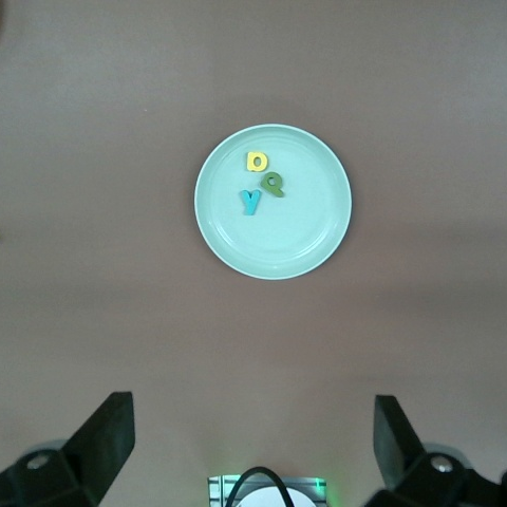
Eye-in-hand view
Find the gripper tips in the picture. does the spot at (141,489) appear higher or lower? lower
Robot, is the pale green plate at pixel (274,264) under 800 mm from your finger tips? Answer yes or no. yes
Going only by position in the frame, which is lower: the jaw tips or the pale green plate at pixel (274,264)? the jaw tips
